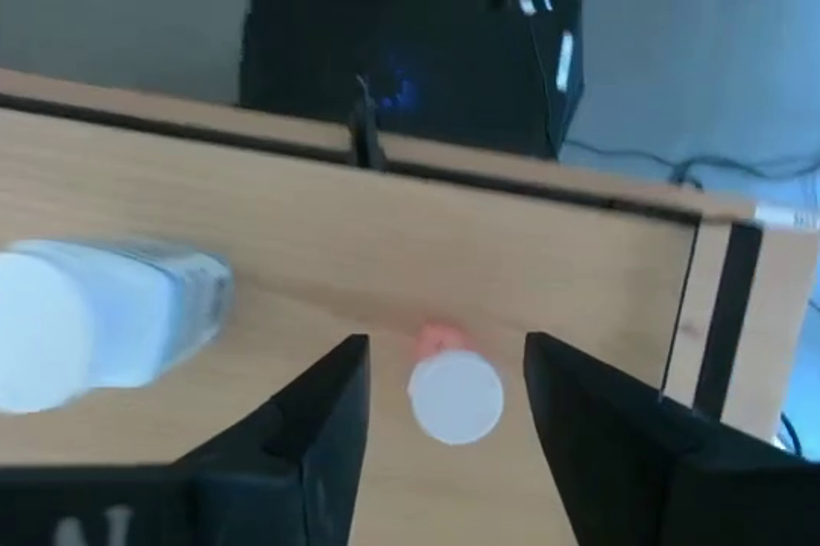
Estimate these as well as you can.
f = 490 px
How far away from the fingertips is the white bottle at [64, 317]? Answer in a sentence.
The straight-line distance between the gripper tips and the white bottle at [64, 317] is 9.1 cm.
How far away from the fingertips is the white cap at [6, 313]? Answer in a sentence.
The straight-line distance between the gripper tips and the white cap at [6, 313] is 10.3 cm.
